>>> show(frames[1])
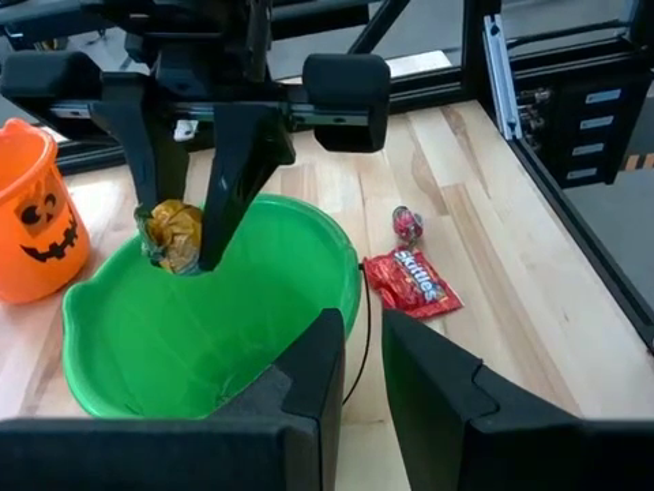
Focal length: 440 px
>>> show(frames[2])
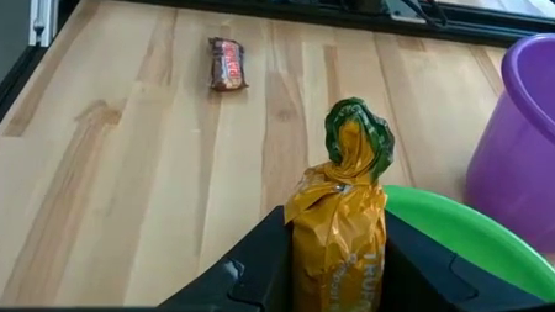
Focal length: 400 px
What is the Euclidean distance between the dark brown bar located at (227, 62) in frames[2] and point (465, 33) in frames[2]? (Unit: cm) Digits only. 34.2
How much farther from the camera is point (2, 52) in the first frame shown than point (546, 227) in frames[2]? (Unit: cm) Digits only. 339.1
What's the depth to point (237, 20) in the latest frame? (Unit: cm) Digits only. 51.7
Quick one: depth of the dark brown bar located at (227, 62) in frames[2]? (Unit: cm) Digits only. 42.4
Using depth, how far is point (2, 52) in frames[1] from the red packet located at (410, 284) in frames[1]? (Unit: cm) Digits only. 465.5
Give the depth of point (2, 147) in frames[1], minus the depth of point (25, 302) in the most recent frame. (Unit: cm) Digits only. 19.2
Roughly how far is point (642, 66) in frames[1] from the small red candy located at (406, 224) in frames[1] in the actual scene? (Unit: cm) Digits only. 44.8
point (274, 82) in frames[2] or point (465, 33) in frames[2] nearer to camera point (274, 82) in frames[2]
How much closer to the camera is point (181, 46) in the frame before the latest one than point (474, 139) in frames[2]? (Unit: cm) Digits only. 21.2
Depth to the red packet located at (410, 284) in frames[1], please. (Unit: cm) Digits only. 37.9
